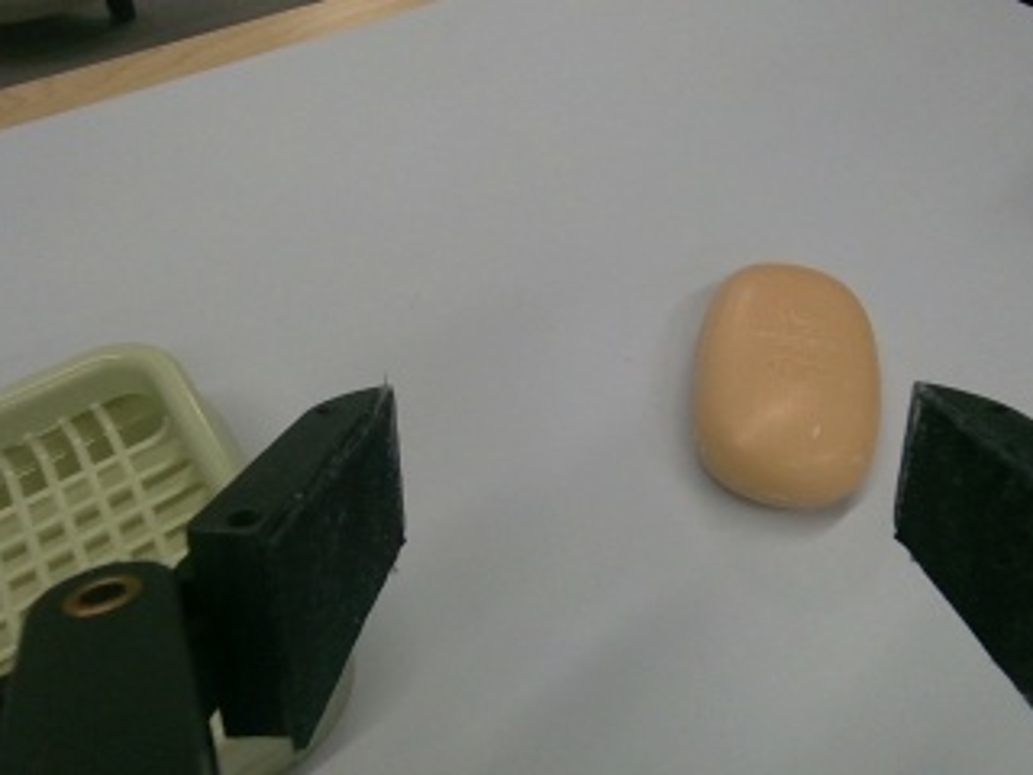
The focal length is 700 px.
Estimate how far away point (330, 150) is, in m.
0.31
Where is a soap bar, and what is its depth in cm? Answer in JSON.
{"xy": [789, 379], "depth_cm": 21.0}
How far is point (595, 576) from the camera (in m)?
0.20
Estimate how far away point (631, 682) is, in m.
0.18
